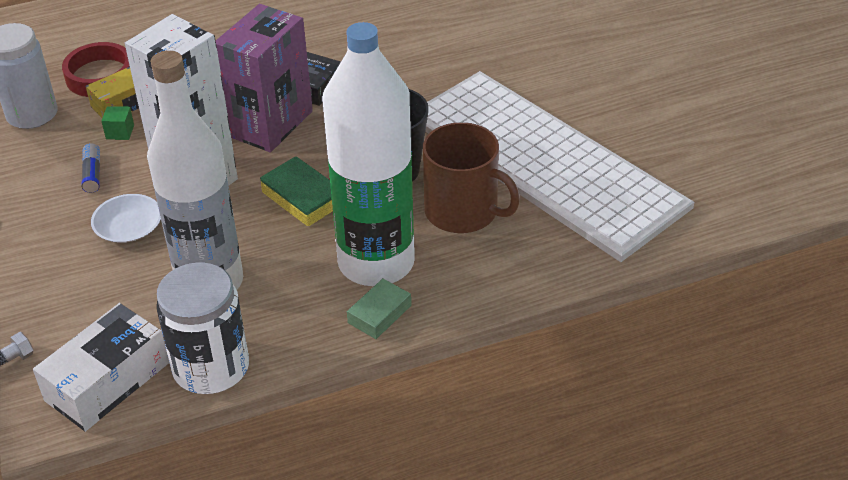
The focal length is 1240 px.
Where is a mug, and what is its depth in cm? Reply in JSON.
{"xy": [464, 189], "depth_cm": 140.1}
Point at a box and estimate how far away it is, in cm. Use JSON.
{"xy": [379, 308], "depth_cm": 133.7}
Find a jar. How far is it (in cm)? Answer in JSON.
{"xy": [24, 78], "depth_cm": 154.3}
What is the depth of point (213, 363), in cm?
124.6
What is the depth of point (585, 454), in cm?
223.4
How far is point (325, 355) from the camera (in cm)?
131.8
